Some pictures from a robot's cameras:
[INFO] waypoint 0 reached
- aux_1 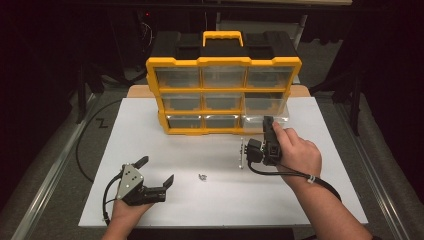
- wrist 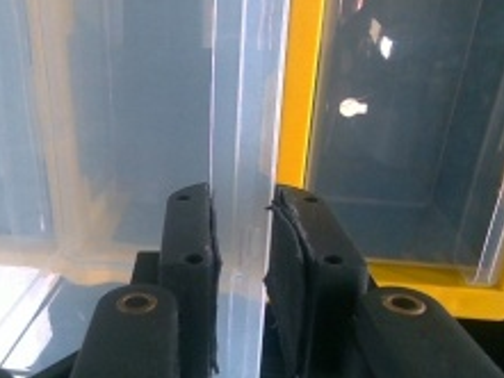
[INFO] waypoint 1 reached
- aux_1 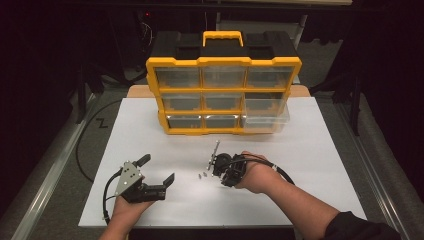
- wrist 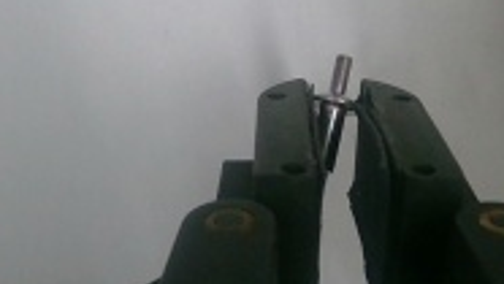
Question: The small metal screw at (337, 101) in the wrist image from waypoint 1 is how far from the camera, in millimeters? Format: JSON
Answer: {"estimate_mm": 95}

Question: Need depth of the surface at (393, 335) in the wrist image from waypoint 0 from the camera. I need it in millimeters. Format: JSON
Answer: {"estimate_mm": 66}

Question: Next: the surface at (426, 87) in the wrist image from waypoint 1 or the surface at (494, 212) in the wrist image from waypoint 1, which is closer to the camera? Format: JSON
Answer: {"estimate": "surface at (494, 212) in the wrist image from waypoint 1"}

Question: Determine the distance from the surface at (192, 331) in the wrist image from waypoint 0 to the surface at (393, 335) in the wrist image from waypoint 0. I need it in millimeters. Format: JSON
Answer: {"estimate_mm": 30}

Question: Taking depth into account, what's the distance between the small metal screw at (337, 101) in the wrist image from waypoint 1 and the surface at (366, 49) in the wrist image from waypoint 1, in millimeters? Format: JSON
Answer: {"estimate_mm": 38}

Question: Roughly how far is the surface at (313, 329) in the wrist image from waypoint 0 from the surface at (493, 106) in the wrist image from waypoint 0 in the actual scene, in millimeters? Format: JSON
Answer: {"estimate_mm": 160}

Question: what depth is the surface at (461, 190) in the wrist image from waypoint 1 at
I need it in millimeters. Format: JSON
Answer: {"estimate_mm": 76}

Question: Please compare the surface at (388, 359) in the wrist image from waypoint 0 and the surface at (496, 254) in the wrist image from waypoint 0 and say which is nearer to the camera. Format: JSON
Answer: {"estimate": "surface at (388, 359) in the wrist image from waypoint 0"}

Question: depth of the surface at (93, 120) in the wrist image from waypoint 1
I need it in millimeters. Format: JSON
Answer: {"estimate_mm": 133}

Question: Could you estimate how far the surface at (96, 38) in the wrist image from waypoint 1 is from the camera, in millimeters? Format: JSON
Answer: {"estimate_mm": 129}

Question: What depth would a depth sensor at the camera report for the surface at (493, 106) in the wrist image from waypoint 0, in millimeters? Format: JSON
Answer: {"estimate_mm": 203}

